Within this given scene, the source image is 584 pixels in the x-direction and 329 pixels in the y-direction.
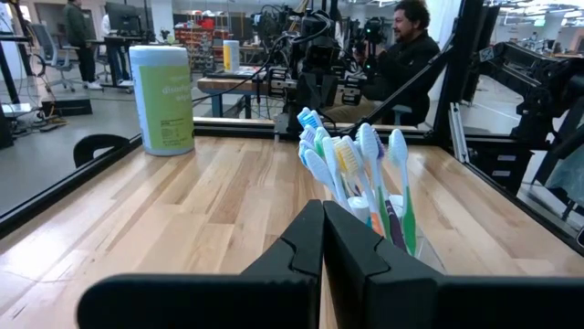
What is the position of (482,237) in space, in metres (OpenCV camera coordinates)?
(0.226, 0.084, 0.351)

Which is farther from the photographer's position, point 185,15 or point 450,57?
point 185,15

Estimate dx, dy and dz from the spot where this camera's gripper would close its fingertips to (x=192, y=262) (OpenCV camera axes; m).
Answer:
(-0.111, 0.077, 0.184)

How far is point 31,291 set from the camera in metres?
0.253

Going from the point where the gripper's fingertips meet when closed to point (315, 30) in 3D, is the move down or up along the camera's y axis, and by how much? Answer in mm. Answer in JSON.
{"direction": "up", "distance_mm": 256}

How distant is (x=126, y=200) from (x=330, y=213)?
371mm

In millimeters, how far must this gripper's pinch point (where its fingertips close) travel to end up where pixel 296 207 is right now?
281

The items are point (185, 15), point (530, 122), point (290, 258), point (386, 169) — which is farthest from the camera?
point (185, 15)

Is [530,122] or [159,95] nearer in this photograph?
[159,95]

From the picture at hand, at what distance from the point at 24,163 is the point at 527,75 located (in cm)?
269.9

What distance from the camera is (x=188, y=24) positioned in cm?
335.9

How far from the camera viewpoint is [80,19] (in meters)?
3.444

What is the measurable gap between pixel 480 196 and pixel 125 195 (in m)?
0.507

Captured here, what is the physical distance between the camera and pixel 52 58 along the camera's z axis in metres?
3.292

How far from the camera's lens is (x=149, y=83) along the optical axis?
0.495 metres

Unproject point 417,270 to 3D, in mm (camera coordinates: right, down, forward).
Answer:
(25, 21, 59)

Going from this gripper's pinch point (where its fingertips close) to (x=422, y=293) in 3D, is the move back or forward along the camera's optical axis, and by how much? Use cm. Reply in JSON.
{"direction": "back", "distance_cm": 7.0}

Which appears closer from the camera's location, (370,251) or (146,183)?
(370,251)

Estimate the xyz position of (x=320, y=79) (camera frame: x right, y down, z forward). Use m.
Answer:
(0.048, -0.155, 0.522)

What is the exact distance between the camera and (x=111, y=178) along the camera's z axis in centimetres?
43.0

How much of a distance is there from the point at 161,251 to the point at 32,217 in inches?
7.12

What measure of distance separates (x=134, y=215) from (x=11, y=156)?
2451 mm

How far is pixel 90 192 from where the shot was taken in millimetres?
396

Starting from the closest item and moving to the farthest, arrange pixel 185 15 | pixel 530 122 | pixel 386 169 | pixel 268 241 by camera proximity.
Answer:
pixel 268 241, pixel 386 169, pixel 530 122, pixel 185 15

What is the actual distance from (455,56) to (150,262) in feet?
2.303

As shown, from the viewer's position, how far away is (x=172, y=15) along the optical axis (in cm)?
334.5

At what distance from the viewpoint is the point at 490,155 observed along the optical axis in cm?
74.4
